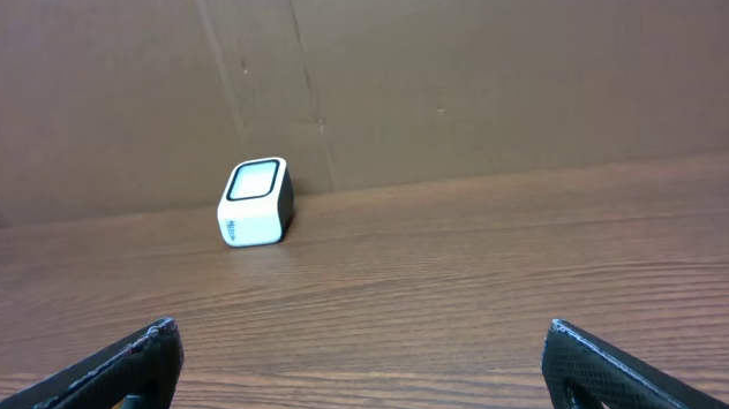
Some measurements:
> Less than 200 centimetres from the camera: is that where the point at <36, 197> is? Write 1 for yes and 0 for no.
1
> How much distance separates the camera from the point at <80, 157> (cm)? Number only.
70.7
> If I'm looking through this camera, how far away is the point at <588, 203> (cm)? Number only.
47.4
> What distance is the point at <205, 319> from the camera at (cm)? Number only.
40.1
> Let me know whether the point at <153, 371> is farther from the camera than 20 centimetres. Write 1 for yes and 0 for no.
0
